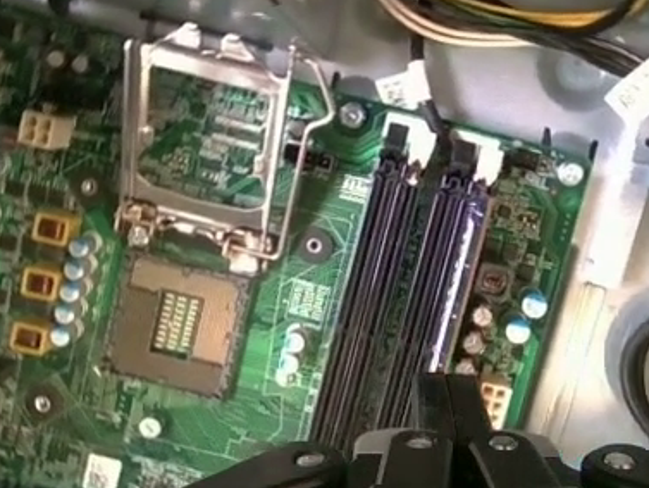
distance the point at (641, 423) and the point at (591, 404)
(in centimetres) around 1.8cm
Could you estimate how far the point at (641, 423) is from the camera? (in centimetres) around 22.6cm
How much distance separates the camera from the point at (295, 125)? (in centimetres) around 20.4cm
Could you check which is nearer to the camera, the point at (255, 414) or the point at (276, 56)? the point at (276, 56)
Distance of the point at (591, 404) from the lens? (in centimetres) around 23.5cm
